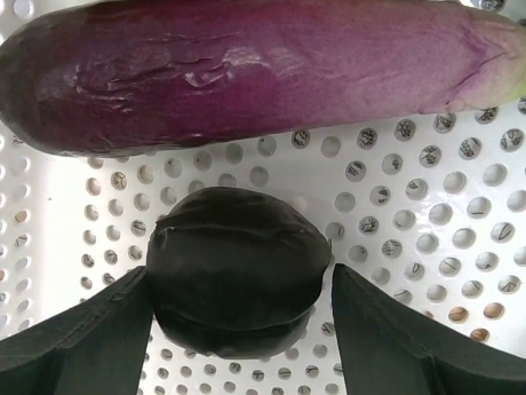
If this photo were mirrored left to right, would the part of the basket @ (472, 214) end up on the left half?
yes
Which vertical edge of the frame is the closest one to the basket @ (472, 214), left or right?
right
